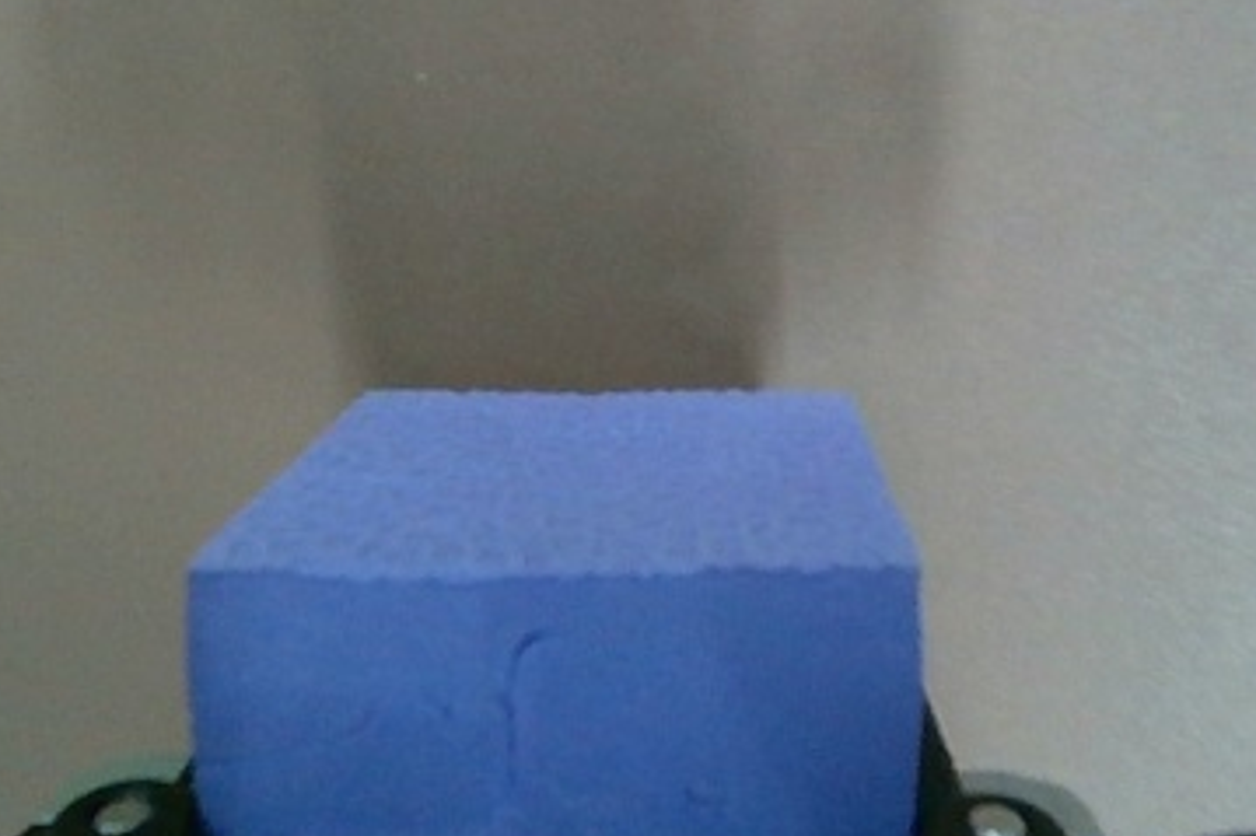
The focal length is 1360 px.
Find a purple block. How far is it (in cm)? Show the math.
Position in the image: (558, 666)
Endpoints: (194, 720), (918, 720)
Size in the image = 918 - 194 = 724 px
True size ~ 5.9 cm
Distance = focal length * true size / size in the image = 1360 * 5.9 / 724 = 11.1 cm
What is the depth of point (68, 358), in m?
0.250
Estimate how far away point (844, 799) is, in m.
0.109
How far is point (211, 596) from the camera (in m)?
0.108
